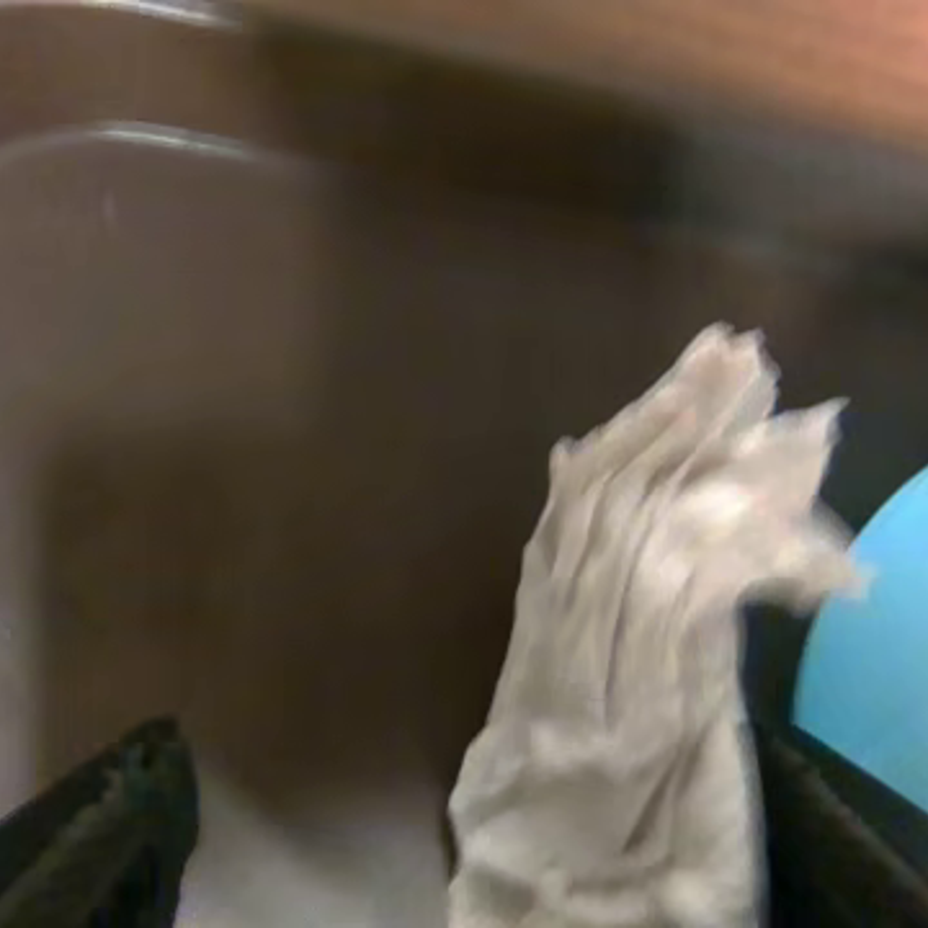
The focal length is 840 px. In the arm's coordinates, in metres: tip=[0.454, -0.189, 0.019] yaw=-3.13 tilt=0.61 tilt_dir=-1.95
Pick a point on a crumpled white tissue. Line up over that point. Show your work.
Crumpled white tissue: pixel (640, 643)
Spot straight below the gripper: (446, 762)
Offset right in the picture ≈ 0.012 m
Offset up in the picture ≈ 0.016 m
Picture right, in the arm's axes = (cos(yaw), sin(yaw)) = (cos(-3.13), sin(-3.13)) = (-1.000, -0.012)
Picture up, in the arm's axes = (-sin(yaw), cos(yaw)) = (0.012, -1.000)
Move = offset right * picture right + offset up * picture up = 0.012 * (-1.000, -0.012) + 0.016 * (0.012, -1.000) = (-0.012, -0.016) m
New position = tip + move = (0.454, -0.189) + (-0.012, -0.016) = (0.442, -0.205) m
Length of the move = sqrt((-0.012)^2 + (-0.016)^2) = 0.02000 m
Already lined up (within 0.02 m)? 0.02000 >= 0.02, so no
